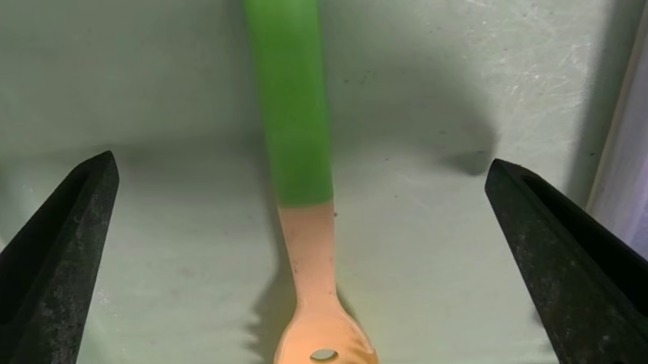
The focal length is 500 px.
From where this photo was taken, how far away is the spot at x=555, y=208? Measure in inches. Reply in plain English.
About 4.2 inches.
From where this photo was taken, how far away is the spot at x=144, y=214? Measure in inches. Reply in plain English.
About 5.2 inches.
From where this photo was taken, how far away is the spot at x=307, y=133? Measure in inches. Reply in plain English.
About 4.3 inches.
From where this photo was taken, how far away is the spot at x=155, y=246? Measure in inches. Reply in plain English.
About 5.4 inches.
